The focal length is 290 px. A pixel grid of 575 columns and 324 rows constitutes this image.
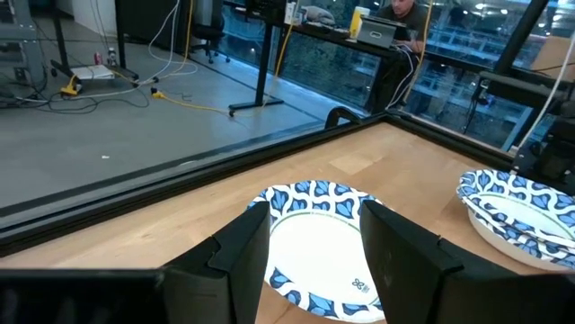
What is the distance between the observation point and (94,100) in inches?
93.10

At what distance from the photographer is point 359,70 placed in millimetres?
3201

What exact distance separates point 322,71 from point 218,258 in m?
3.569

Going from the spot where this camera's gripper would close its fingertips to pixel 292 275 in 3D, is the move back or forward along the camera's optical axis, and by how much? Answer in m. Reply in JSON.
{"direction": "forward", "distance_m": 0.171}

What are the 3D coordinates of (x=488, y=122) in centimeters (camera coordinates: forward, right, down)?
(261.3, 179.7, -37.7)

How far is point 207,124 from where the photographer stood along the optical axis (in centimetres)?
239.0

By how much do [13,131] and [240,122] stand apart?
4.914ft

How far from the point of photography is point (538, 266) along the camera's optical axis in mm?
350

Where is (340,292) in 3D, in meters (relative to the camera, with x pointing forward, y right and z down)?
(0.276, 0.048, 0.122)

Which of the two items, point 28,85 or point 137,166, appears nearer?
point 137,166

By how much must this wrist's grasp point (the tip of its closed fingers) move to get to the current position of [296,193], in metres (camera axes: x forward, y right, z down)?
(0.233, -0.003, 0.014)

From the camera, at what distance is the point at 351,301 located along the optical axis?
26.9cm

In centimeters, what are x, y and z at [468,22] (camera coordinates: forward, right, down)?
(266.0, 164.9, -130.7)

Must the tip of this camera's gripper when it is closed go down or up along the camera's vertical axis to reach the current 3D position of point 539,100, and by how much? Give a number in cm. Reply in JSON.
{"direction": "up", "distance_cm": 21.0}

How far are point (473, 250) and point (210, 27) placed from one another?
3.930 meters

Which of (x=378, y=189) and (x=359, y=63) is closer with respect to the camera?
(x=378, y=189)

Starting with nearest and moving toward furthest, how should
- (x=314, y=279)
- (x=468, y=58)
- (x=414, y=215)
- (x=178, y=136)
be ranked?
(x=314, y=279) → (x=414, y=215) → (x=178, y=136) → (x=468, y=58)

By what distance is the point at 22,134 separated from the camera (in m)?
1.808

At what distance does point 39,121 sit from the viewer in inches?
77.66

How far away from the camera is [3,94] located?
82.75 inches

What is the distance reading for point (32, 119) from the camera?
1.969m

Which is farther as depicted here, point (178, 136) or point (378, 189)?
point (178, 136)

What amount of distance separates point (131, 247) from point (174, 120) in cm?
225.6

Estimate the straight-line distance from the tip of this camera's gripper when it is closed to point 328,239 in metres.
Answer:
0.232

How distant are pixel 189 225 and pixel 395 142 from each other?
19.76 inches

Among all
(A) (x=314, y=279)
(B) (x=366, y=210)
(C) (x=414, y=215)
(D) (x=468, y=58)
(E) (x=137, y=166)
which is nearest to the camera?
(B) (x=366, y=210)

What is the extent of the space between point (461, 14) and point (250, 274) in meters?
3.358
